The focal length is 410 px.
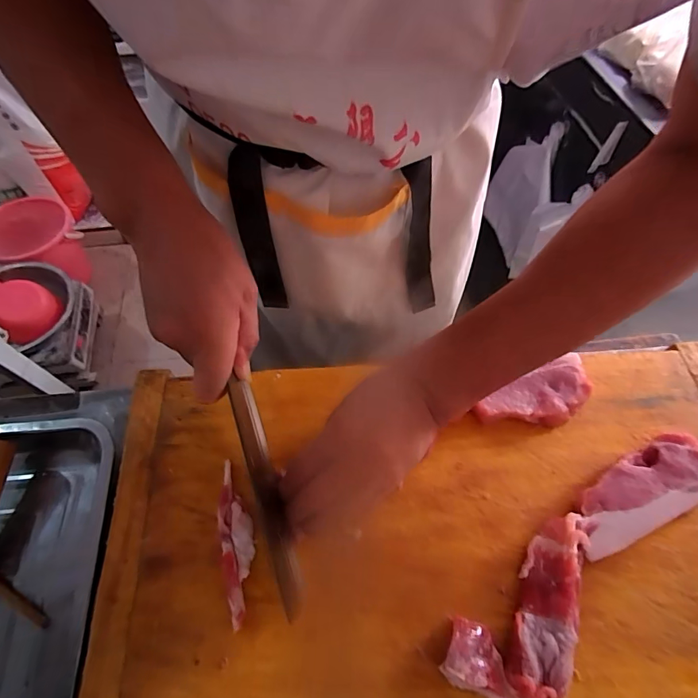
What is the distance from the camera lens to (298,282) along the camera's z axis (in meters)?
0.451

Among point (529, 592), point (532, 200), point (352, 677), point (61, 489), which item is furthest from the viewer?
point (532, 200)

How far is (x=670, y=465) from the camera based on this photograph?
13.99 inches

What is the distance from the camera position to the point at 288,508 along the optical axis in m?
0.299

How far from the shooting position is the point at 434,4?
0.161m

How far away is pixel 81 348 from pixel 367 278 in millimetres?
1241

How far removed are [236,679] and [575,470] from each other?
1.052 ft

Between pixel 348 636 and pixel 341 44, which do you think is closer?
pixel 341 44

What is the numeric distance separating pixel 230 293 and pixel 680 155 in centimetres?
29.5

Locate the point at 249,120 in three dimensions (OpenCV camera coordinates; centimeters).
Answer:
(-6.9, -15.5, 28.4)

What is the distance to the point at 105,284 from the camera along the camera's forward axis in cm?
168.0

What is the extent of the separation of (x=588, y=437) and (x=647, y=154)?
23.4cm

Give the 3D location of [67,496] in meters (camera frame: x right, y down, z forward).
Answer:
(-0.270, 0.141, 0.373)

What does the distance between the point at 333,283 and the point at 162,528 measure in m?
0.289

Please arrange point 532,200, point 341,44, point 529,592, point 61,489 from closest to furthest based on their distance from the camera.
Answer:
point 341,44
point 529,592
point 61,489
point 532,200

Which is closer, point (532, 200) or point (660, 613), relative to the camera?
point (660, 613)

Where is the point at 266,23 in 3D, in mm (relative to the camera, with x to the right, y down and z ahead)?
(-31, -117, 152)

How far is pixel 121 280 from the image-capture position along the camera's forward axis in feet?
5.676

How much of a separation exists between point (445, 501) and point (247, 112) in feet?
1.090

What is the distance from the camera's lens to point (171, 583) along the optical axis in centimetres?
30.7

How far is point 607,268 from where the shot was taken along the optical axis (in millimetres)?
290

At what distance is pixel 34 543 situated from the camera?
0.349 m

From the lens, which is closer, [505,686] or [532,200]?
[505,686]
